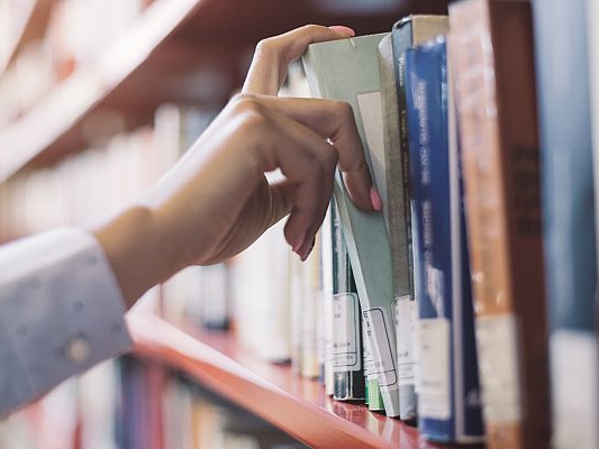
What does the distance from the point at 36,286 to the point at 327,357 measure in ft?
0.88

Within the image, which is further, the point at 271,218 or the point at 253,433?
the point at 253,433

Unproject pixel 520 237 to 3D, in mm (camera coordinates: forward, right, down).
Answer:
(455, 118, 7)

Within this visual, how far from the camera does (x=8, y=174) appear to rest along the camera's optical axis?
2.99 metres

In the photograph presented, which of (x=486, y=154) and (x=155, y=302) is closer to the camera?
(x=486, y=154)

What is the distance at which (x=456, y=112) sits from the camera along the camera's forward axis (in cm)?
53

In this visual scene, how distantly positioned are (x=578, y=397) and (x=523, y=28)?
0.65ft

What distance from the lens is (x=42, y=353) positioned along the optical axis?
63cm

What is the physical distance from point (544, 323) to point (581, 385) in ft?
0.12

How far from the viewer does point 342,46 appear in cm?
68

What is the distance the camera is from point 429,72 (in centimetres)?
56

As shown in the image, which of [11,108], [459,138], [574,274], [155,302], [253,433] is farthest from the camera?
[11,108]

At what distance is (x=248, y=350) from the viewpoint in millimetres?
1056

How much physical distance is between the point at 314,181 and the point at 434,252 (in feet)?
0.49

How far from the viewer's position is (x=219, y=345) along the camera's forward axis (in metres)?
1.11

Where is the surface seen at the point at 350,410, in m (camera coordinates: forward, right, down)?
(0.68, 0.04, 0.15)

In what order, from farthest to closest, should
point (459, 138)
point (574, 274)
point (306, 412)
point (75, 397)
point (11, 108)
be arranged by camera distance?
point (11, 108), point (75, 397), point (306, 412), point (459, 138), point (574, 274)

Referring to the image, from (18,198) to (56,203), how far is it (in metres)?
0.83

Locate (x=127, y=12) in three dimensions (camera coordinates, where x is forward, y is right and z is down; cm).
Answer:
(148, -30, -37)

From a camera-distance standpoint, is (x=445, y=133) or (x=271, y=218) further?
(x=271, y=218)

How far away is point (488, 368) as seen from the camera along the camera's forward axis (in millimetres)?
473

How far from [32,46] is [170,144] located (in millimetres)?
1759

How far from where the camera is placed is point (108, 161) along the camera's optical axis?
184 centimetres
